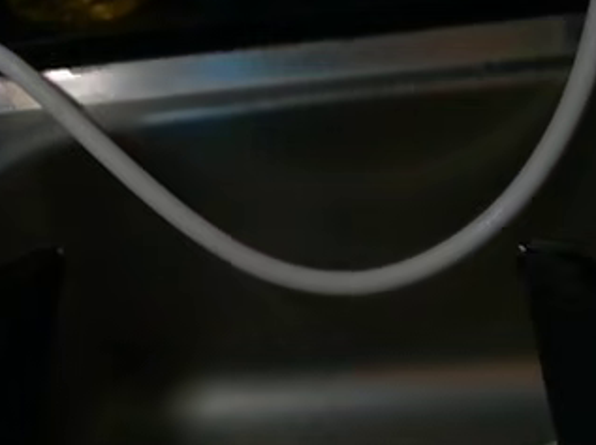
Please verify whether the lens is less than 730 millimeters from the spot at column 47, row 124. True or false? True.
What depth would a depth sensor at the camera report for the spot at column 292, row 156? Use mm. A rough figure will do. That's 374 millimeters.
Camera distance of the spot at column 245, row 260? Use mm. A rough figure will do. The camera is 357 millimeters from the spot at column 245, row 260.
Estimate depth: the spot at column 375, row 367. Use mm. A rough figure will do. Depth: 448 millimeters.
